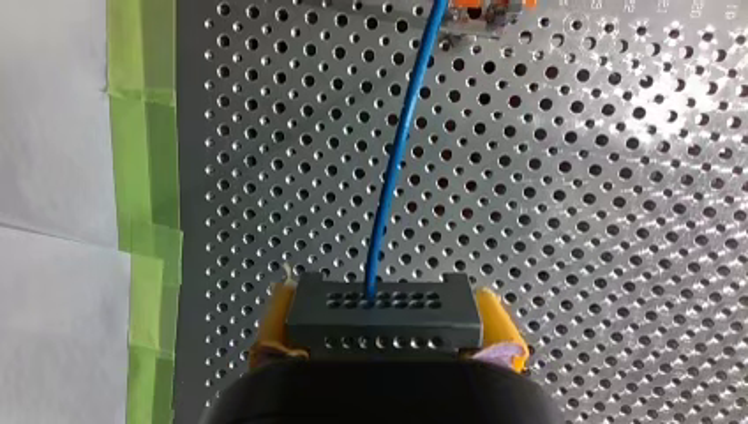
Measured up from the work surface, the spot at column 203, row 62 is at 0.00m.
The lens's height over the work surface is 0.37m.
